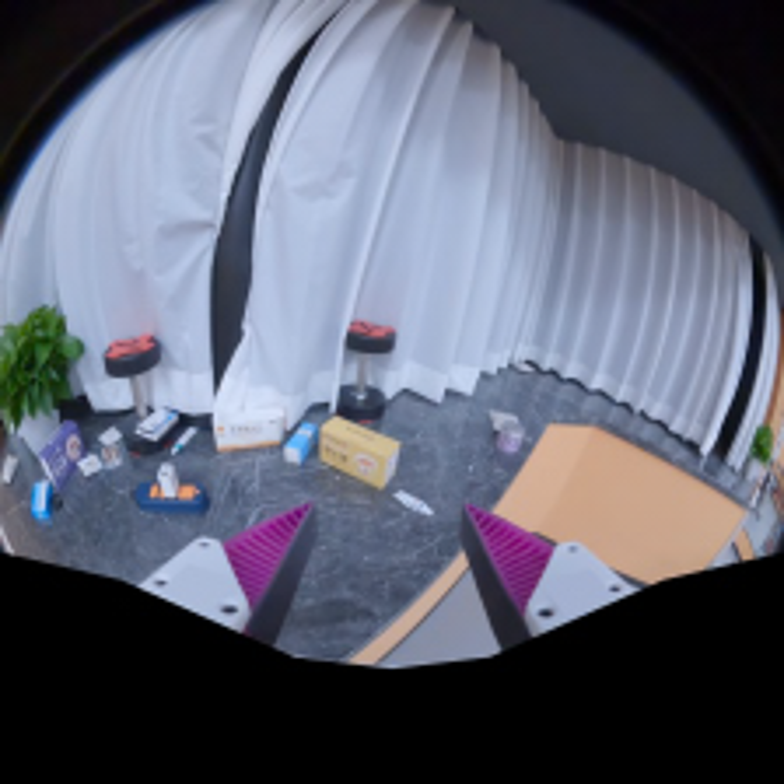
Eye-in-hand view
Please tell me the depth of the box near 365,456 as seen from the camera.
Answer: 64.5 centimetres.
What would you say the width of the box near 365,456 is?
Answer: 10.5 centimetres.
